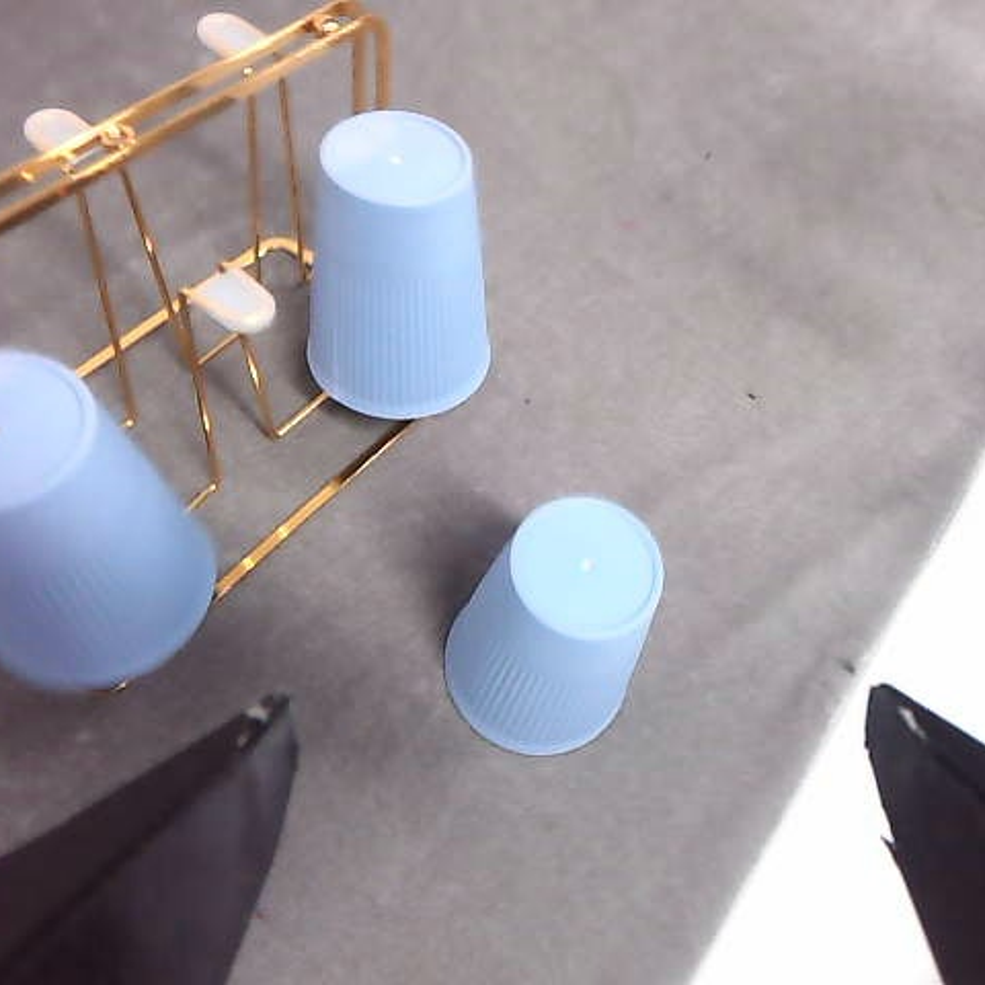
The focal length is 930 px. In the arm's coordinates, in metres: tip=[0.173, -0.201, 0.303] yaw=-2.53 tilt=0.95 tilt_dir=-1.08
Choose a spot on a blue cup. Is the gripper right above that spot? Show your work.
Blue cup: at (79, 563)
Spot straight below the gripper: (470, 975)
Gap right in the picture ≈ -0.133 m
Gap up in the picture ≈ 0.098 m
Picture right, in the arm's axes = (cos(yaw), sin(yaw)) = (cos(-2.53), sin(-2.53)) = (-0.819, -0.574)
Picture up, in the arm's axes = (-sin(yaw), cos(yaw)) = (0.574, -0.819)
Move = gap right · picture right + gap up · picture up = -0.133 · (-0.819, -0.574) + 0.098 · (0.574, -0.819) = (0.165, -0.004) m
Goal = tip + move = (0.173, -0.201) + (0.165, -0.004) = (0.338, -0.205) m
Length of the move = √(0.165² + (-0.004)²) = 0.165 m
Lined up (within 0.02 m)? 0.165 ≥ 0.02, so no
